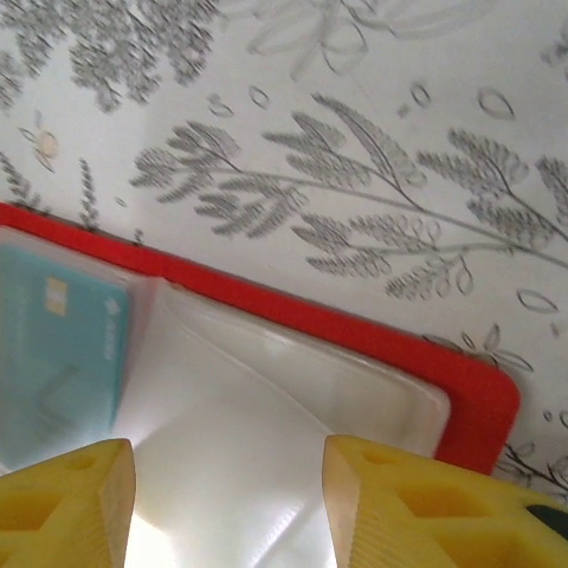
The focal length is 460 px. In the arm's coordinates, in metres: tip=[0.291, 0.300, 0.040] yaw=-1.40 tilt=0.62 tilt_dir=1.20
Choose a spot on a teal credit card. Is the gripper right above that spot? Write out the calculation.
Teal credit card: pixel (58, 316)
Spot straight below the gripper: (269, 424)
Gap right in the picture ≈ -0.066 m
Gap up in the picture ≈ 0.021 m
Picture right, in the arm's axes = (cos(yaw), sin(yaw)) = (cos(-1.40), sin(-1.40)) = (0.170, -0.985)
Picture up, in the arm's axes = (-sin(yaw), cos(yaw)) = (0.985, 0.170)
Move = gap right × picture right + gap up × picture up = -0.066 × (0.170, -0.985) + 0.021 × (0.985, 0.170) = (0.009, 0.069) m
Goal = tip + move = (0.291, 0.300) + (0.009, 0.069) = (0.300, 0.369) m
Length of the move = √(0.009² + 0.069²) = 0.070 m
Lined up (within 0.02 m)? 0.070 ≥ 0.02, so no
